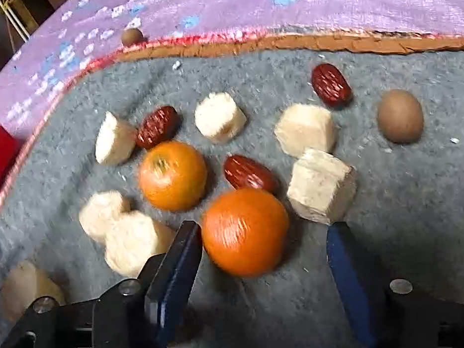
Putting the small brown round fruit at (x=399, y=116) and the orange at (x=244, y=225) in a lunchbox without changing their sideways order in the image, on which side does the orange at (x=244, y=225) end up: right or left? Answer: left
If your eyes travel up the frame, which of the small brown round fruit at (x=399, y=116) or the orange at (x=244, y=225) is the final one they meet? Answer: the small brown round fruit
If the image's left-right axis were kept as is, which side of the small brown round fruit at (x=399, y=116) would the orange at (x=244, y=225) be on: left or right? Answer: left
